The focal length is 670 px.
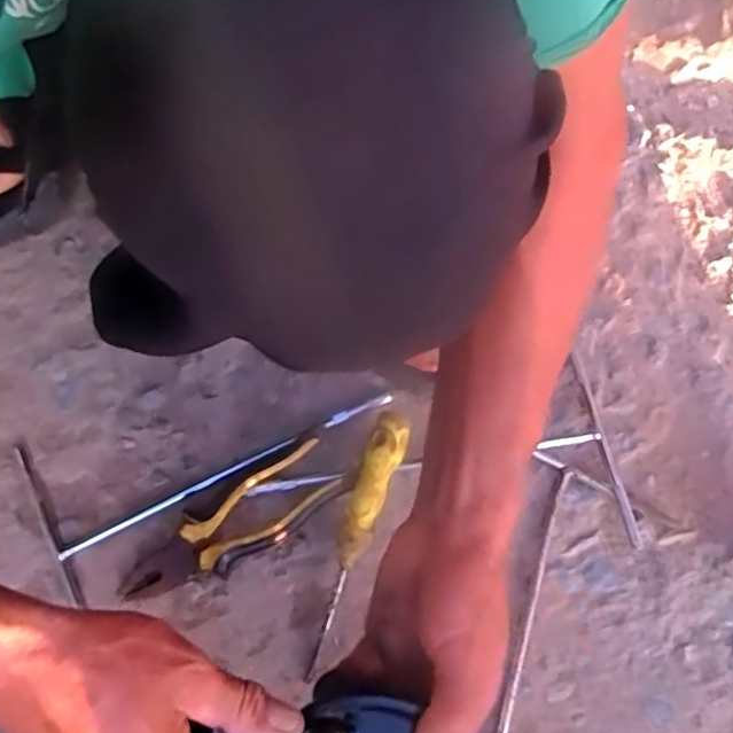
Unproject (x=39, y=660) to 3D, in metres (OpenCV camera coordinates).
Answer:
(-0.135, 0.121, 0.275)

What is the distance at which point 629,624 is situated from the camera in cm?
50.7

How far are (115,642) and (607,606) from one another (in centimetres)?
37.5

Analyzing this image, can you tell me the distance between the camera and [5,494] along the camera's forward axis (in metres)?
0.53

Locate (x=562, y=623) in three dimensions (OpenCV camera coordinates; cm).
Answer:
(14.7, 19.3, 50.6)

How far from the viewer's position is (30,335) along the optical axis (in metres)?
0.58

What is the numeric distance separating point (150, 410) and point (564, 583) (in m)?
0.36

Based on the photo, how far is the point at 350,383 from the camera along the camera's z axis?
1.826 ft

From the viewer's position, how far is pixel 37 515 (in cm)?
52.9

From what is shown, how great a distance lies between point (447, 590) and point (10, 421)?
40.9 cm

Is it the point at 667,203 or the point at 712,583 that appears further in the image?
the point at 667,203

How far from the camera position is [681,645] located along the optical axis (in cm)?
50.2

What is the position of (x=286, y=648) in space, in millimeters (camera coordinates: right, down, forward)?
(-59, 209, 496)

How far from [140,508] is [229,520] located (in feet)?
0.26

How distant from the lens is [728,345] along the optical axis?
577mm

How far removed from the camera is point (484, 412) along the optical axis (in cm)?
37.4

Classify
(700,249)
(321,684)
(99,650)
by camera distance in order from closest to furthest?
1. (99,650)
2. (321,684)
3. (700,249)

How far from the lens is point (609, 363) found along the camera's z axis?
573 millimetres

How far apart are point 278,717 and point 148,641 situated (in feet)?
0.24

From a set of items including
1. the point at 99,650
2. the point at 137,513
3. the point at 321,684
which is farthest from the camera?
the point at 137,513

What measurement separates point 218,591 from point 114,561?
0.09m

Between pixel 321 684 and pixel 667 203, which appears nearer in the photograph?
pixel 321 684
